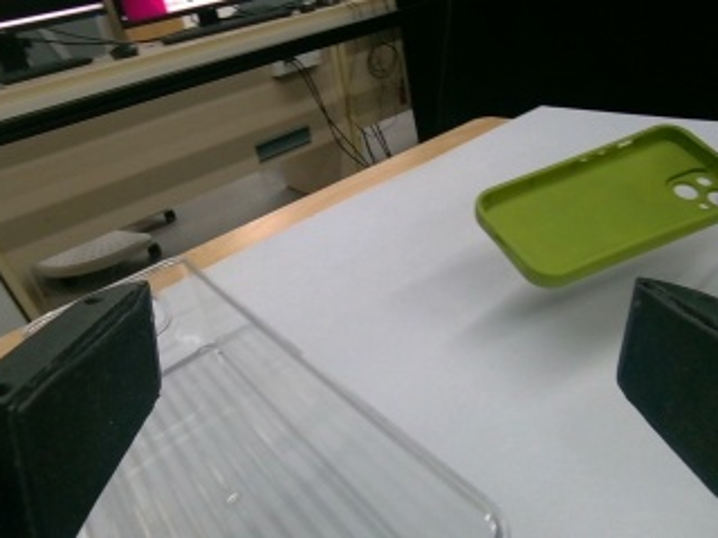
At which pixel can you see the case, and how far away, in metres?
[600,202], 0.298 metres

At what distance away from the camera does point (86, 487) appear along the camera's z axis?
6.7 cm

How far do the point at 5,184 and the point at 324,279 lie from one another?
1194 mm

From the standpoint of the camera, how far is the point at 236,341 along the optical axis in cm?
29.5

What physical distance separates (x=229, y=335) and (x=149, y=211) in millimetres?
1299

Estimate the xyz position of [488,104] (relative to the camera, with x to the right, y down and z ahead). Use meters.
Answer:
(0.412, -0.530, 1.581)

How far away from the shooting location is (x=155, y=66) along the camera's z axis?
1.30m

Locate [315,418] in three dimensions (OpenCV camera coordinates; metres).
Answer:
(-0.025, 0.084, 0.274)

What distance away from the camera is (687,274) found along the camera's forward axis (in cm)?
32.8

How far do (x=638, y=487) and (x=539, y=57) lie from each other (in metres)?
1.37

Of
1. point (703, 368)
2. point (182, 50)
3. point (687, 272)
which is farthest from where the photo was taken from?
point (182, 50)

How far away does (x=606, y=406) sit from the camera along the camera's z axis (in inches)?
9.84

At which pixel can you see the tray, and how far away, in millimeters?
(286, 449), 256 millimeters

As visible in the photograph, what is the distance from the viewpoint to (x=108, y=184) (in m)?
1.34

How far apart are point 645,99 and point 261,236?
1.04 metres

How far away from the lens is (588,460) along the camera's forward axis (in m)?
0.23

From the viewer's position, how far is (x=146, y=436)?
27.7 cm

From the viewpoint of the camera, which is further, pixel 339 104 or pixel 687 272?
pixel 339 104

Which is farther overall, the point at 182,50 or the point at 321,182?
the point at 321,182
